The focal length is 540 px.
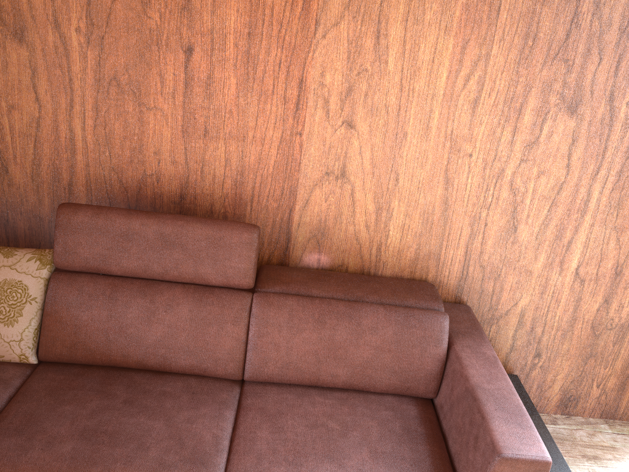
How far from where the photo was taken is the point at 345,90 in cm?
175

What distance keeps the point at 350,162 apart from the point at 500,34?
2.02 feet

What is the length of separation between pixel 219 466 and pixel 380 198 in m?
0.99

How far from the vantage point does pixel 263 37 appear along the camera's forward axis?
1690 mm

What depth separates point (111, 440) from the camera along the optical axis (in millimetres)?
1409

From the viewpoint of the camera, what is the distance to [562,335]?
212 centimetres

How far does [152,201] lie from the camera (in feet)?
6.18

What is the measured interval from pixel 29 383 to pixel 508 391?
1.38 meters

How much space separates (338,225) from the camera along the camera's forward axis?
6.33ft

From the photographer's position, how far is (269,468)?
55.1 inches

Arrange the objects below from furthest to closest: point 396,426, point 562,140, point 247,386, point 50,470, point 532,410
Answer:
point 532,410 > point 562,140 > point 247,386 > point 396,426 > point 50,470

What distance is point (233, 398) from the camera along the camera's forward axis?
164cm

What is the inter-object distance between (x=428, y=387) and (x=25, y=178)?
1510mm

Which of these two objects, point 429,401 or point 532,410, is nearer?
point 429,401

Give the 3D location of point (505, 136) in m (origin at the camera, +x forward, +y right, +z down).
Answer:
(1.82, 0.61, -0.34)

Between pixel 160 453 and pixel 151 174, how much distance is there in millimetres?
907

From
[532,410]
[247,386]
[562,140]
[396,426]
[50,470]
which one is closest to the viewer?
[50,470]

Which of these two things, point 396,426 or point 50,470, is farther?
point 396,426

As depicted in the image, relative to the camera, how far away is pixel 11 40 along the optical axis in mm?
1682

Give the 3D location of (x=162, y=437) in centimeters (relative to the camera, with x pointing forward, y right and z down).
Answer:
(144, -43, 52)

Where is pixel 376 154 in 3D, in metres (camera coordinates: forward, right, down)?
(1.83, 0.18, -0.28)

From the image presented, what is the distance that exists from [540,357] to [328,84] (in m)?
1.34

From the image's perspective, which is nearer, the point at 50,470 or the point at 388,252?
the point at 50,470
